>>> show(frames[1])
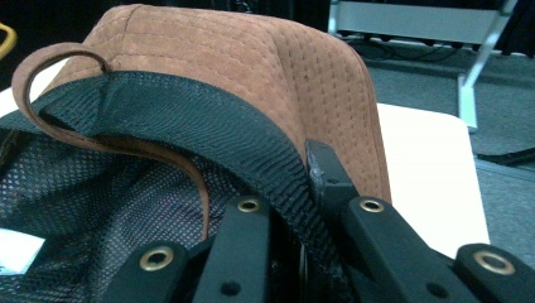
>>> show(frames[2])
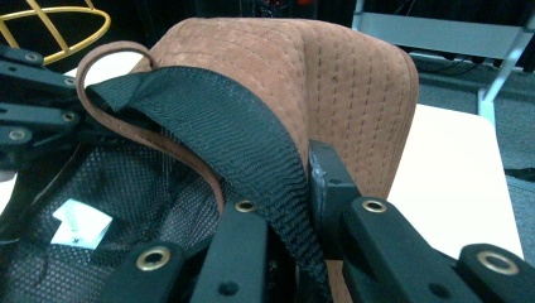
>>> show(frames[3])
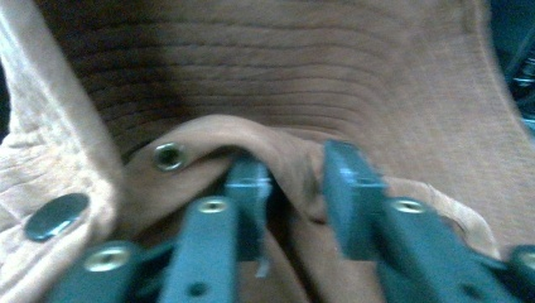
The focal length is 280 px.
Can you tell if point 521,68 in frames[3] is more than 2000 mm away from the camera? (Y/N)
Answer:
N
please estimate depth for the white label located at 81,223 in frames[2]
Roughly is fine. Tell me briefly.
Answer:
It's 140 mm away.
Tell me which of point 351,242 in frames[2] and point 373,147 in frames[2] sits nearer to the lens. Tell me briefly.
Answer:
Point 351,242 in frames[2] is the nearer one.
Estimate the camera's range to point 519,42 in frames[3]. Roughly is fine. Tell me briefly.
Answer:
Point 519,42 in frames[3] sits about 1033 mm away.
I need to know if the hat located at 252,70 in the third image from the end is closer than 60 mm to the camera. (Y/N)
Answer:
N
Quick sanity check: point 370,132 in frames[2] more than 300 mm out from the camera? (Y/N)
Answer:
N
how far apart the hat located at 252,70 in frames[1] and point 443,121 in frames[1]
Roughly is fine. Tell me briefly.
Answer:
Approximately 380 mm.
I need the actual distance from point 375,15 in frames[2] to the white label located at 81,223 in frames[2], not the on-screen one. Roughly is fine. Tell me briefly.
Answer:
Around 1676 mm.
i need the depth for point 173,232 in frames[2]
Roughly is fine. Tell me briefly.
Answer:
It's 129 mm away.
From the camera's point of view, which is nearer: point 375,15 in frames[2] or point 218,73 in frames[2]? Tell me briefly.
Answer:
Point 218,73 in frames[2] is the nearer one.
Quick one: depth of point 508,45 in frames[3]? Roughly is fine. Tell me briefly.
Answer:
1051 mm from the camera.
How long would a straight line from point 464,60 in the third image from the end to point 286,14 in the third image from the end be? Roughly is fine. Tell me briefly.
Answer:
I'd say 1138 mm.
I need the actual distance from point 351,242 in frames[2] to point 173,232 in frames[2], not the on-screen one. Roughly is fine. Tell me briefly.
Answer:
The distance is about 91 mm.
